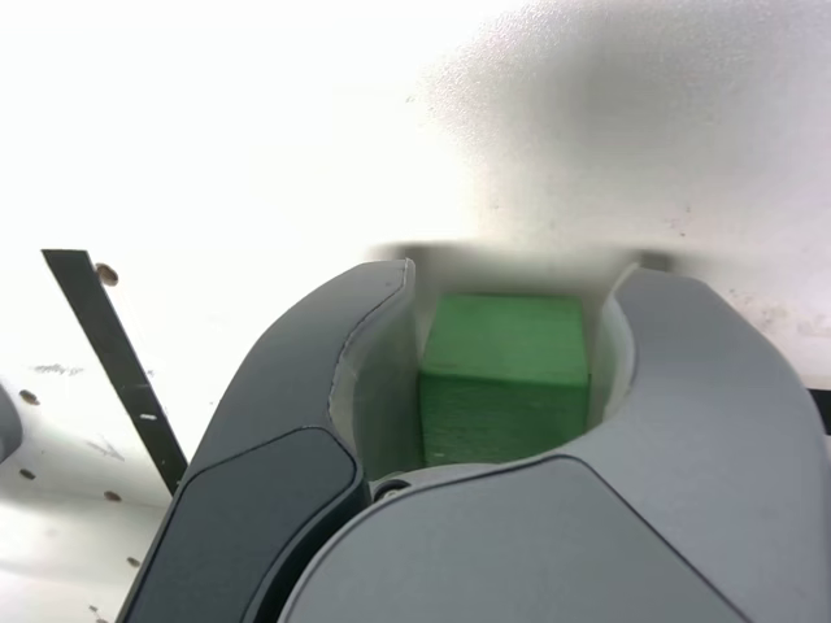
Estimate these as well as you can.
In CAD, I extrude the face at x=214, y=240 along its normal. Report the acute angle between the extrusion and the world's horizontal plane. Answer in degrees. 90°
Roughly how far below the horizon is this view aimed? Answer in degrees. 55°
